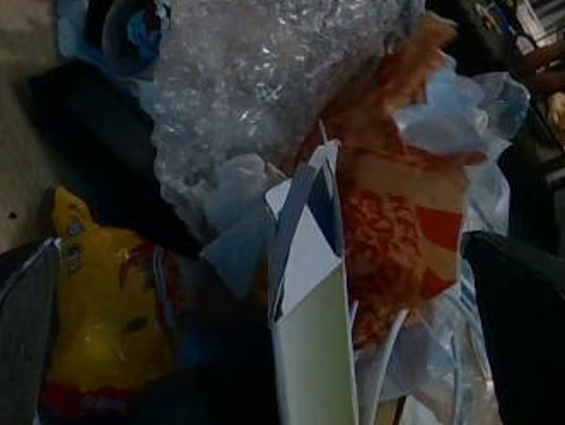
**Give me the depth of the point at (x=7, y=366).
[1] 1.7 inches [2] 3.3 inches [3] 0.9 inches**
2

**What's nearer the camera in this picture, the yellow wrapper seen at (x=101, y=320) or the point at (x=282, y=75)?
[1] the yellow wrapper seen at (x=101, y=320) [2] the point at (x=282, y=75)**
1

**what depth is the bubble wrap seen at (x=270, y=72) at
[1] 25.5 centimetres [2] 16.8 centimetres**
1

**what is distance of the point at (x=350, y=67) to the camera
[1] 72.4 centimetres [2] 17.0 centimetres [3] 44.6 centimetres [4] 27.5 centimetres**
4

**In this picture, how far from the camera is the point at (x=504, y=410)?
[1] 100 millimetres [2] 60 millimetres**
1

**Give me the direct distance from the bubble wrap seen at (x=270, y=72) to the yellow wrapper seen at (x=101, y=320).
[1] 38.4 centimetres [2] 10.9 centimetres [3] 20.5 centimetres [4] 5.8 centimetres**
2

